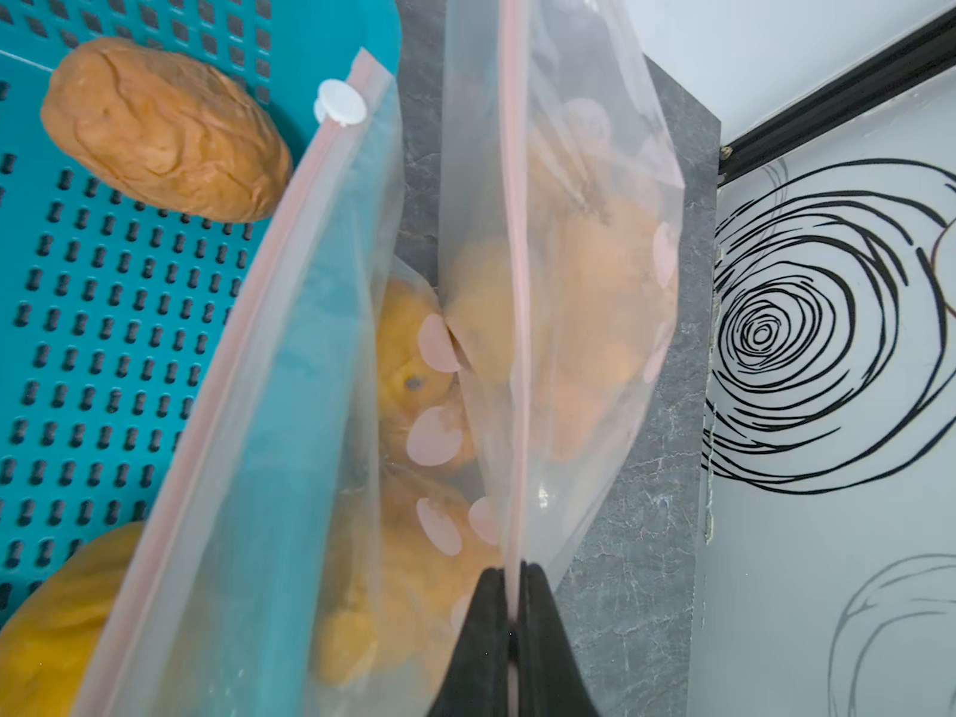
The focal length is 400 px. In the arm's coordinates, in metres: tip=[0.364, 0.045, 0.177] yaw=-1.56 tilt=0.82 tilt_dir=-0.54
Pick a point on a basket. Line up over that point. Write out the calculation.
Basket: pixel (92, 285)
Going straight down, the gripper lands at: (374, 502)
Error right in the picture ~ -0.136 m
Error up in the picture ~ 0.096 m
Picture right, in the arm's axes = (cos(yaw), sin(yaw)) = (cos(-1.56), sin(-1.56)) = (0.011, -1.000)
Picture up, in the arm's axes = (-sin(yaw), cos(yaw)) = (1.000, 0.011)
Move = error right * picture right + error up * picture up = -0.136 * (0.011, -1.000) + 0.096 * (1.000, 0.011) = (0.095, 0.137) m
Goal = tip + move = (0.364, 0.045) + (0.095, 0.137) = (0.459, 0.182) m
Distance to move = sqrt(0.095**2 + 0.137**2) = 0.167 m
Lined up already (within 0.02 m)? 0.167 >= 0.02, so no
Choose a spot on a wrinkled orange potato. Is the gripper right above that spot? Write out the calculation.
Wrinkled orange potato: pixel (144, 113)
Going straight down, the gripper lands at: (374, 502)
Error right in the picture ~ -0.114 m
Error up in the picture ~ 0.154 m
Picture right, in the arm's axes = (cos(yaw), sin(yaw)) = (cos(-1.56), sin(-1.56)) = (0.011, -1.000)
Picture up, in the arm's axes = (-sin(yaw), cos(yaw)) = (1.000, 0.011)
Move = error right * picture right + error up * picture up = -0.114 * (0.011, -1.000) + 0.154 * (1.000, 0.011) = (0.153, 0.116) m
Goal = tip + move = (0.364, 0.045) + (0.153, 0.116) = (0.517, 0.161) m
Distance to move = sqrt(0.153**2 + 0.116**2) = 0.192 m
Lined up (within 0.02 m)? 0.192 >= 0.02, so no
